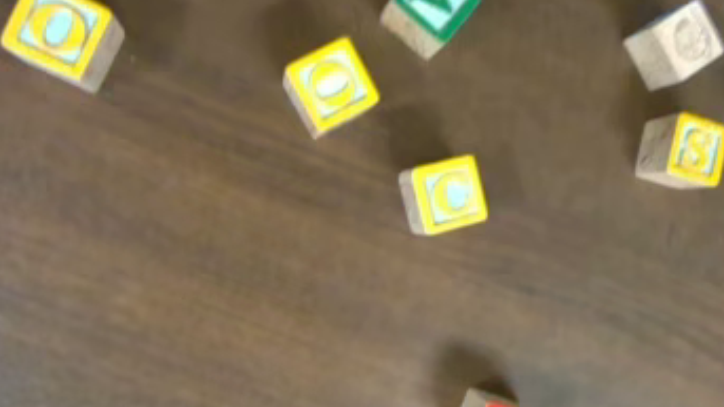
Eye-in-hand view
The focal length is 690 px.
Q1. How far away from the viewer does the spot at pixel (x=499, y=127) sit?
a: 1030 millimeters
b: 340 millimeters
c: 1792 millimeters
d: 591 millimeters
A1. b: 340 millimeters

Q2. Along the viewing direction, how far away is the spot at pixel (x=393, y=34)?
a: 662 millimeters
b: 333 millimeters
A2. b: 333 millimeters

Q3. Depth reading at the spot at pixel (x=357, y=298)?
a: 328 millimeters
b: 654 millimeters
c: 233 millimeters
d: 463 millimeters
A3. a: 328 millimeters

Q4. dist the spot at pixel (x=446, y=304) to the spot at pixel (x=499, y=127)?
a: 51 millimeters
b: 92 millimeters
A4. b: 92 millimeters

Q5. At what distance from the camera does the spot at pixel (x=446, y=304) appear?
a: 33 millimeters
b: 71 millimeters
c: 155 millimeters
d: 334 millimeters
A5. d: 334 millimeters

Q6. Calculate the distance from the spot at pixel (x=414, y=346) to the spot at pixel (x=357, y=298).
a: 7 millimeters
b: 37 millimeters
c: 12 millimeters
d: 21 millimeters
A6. b: 37 millimeters

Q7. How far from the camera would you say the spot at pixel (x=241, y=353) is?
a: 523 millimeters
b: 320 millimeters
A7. b: 320 millimeters

